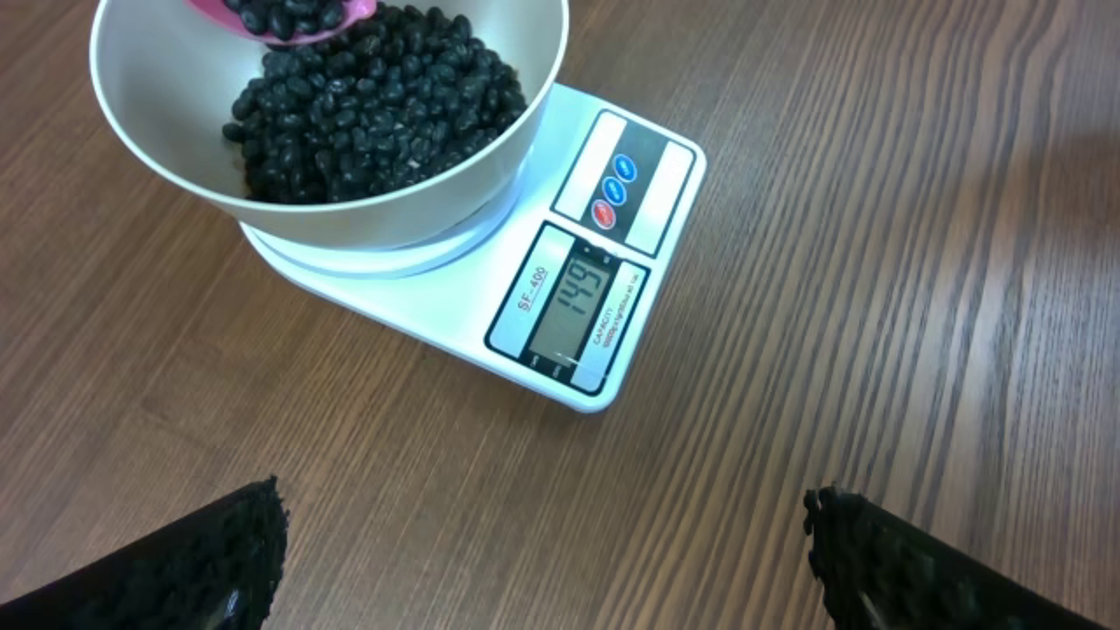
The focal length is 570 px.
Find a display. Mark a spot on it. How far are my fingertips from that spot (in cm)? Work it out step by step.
Where the fingertips would meet: pixel (556, 517), depth ≈ 9.5 cm
Display: pixel (585, 280), depth ≈ 26.3 cm
Ahead = object depth - fingertip depth = 26.3 - 9.5 = 16.8 cm
Right of the fingertips ≈ 1.2 cm
Down from the fingertips ≈ -5.0 cm
Total distance = √(ahead² + right² + down²) = √(16.8² + 1.2² + (-5.0)²) = 17.6 cm
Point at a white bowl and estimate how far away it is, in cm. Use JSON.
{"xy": [172, 67], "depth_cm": 22.6}
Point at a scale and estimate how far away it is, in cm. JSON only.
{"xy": [527, 289], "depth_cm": 25.7}
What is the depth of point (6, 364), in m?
0.257
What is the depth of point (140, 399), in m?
0.255
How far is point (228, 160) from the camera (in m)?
0.243
